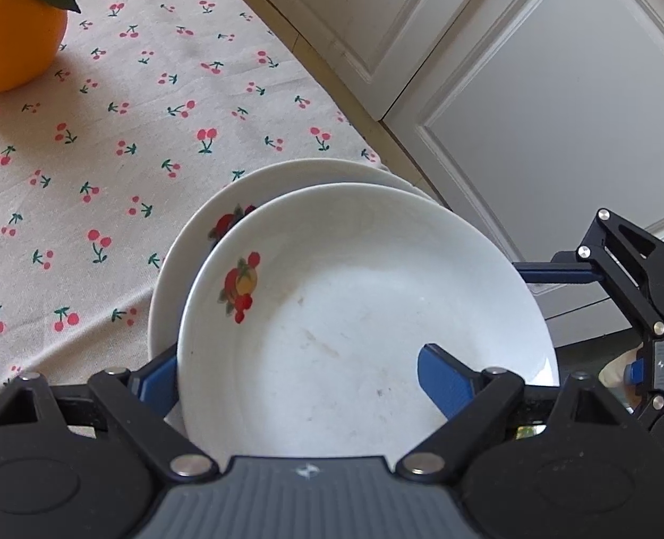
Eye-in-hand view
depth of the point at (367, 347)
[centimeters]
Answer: Roughly 17.4 centimeters from the viewpoint.
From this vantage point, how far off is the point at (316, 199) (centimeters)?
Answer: 16.2 centimeters, roughly.
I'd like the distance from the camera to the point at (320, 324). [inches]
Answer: Close to 6.7 inches.
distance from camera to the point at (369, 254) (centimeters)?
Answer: About 18.3 centimeters.
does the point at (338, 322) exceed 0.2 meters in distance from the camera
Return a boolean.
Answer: False
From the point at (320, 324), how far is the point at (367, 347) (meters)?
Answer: Around 0.024 meters, point to point.
